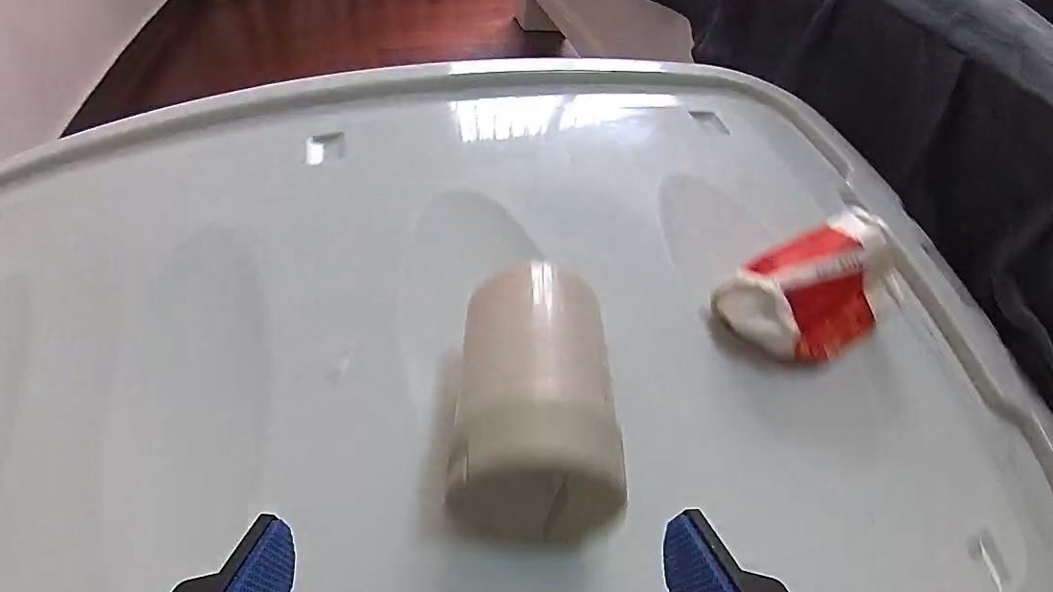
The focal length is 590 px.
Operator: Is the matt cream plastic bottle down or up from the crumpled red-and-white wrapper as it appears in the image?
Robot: down
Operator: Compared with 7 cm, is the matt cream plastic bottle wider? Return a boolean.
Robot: false
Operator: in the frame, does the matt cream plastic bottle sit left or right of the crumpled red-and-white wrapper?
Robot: left
